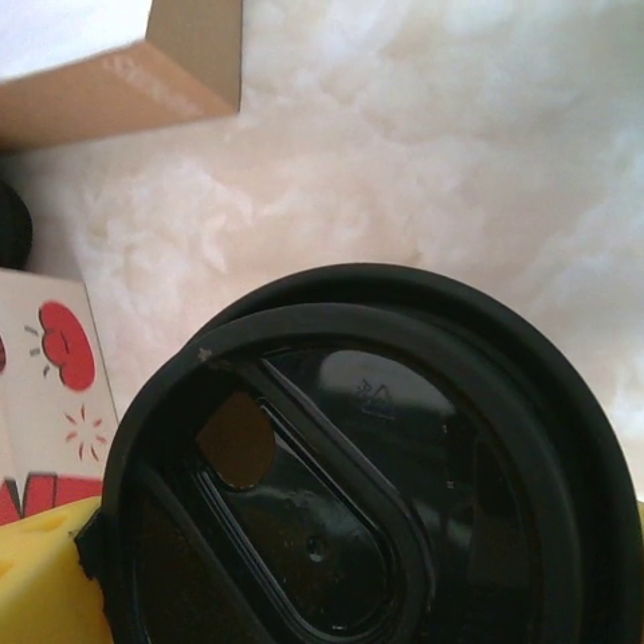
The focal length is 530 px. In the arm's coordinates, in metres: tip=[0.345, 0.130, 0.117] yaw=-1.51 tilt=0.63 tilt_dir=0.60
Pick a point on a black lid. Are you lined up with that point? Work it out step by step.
Black lid: at (368, 459)
Spot straight below the gripper: (358, 527)
Error right in the image ~ 0.009 m
Error up in the image ~ 0.015 m
Image right, in the arm's axes = (cos(yaw), sin(yaw)) = (cos(-1.51), sin(-1.51)) = (0.061, -0.998)
Image up, in the arm's axes = (-sin(yaw), cos(yaw)) = (0.998, 0.061)
Move = error right * image right + error up * image up = 0.009 * (0.061, -0.998) + 0.015 * (0.998, 0.061) = (0.016, -0.008) m
New position = tip + move = (0.345, 0.130) + (0.016, -0.008) = (0.361, 0.122) m
Length of the move = sqrt(0.016**2 + (-0.008)**2) = 0.018 m
Lined up (within 0.02 m)? 0.018 < 0.02, so yes
